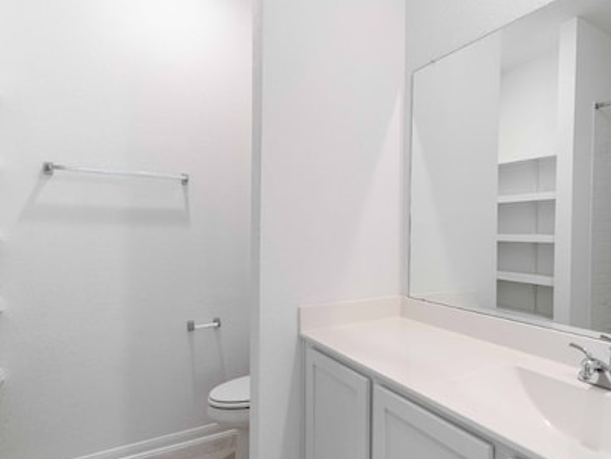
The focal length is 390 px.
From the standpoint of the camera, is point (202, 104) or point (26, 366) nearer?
point (26, 366)

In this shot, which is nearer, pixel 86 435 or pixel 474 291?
pixel 474 291

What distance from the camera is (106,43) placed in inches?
84.5

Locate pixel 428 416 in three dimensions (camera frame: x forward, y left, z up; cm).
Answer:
(87, -30, -45)

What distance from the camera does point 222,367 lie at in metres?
2.34

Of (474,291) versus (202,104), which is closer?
(474,291)

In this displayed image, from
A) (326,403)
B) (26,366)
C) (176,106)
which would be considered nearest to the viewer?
(326,403)

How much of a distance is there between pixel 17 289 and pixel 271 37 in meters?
1.59

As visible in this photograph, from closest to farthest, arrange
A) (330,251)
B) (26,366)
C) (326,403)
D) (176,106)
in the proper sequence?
(326,403) < (330,251) < (26,366) < (176,106)

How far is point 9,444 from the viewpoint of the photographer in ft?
6.20

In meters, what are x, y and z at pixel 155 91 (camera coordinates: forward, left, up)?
(2.24, 0.77, 0.72)

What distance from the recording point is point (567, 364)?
3.43 feet

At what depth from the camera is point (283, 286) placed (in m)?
1.55

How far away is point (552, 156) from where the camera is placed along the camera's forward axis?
4.01 ft

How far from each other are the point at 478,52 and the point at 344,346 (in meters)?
1.22

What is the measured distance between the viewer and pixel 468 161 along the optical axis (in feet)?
5.26

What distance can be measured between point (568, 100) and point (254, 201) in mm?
1138

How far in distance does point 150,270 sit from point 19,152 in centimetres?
76

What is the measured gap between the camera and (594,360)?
0.89 metres

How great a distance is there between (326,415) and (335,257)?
626 mm

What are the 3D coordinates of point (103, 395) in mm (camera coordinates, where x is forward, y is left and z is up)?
(2070, 1010, -853)

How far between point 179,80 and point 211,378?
1684 mm

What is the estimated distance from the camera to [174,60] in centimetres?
228
